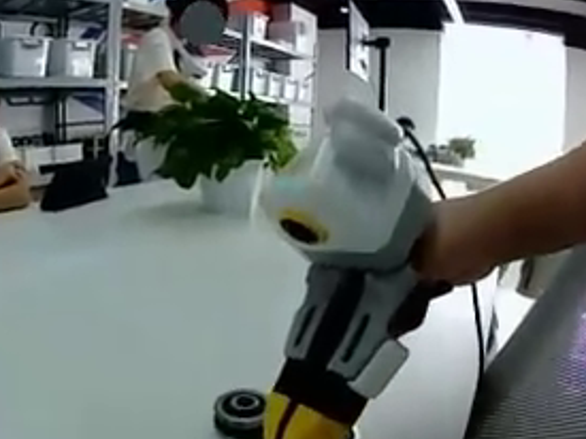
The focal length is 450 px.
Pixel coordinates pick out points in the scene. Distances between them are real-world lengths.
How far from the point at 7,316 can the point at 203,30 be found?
1597 millimetres

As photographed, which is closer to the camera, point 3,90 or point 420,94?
point 3,90

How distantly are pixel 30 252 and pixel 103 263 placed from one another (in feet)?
0.536

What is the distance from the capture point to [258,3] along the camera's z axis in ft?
15.614

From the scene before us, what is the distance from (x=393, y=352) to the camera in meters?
0.213

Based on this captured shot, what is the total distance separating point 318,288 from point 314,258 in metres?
0.021

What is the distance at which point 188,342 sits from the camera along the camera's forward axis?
1.357ft

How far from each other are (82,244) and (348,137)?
0.665m

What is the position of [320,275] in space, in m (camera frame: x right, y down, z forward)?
(0.017, 0.034, 0.276)

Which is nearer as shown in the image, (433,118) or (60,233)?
(60,233)

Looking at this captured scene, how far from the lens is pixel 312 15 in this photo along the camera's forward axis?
5367 millimetres

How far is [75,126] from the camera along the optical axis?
9.620 feet

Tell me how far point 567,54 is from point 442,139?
7.208 ft

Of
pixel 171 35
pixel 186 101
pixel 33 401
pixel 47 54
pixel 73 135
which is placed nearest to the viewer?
pixel 33 401

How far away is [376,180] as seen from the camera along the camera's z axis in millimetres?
218

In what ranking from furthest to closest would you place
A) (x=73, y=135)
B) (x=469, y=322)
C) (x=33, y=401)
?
1. (x=73, y=135)
2. (x=469, y=322)
3. (x=33, y=401)

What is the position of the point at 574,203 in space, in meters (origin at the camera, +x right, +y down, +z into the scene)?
(0.190, -0.018, 0.264)

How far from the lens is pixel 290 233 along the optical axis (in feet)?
0.785

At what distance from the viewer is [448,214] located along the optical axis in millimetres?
265

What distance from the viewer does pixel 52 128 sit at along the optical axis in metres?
2.854

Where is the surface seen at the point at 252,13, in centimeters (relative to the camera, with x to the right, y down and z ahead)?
(-33.9, -189.6, 382.1)

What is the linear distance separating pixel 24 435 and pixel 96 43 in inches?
109.77

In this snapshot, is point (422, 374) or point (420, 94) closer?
point (422, 374)
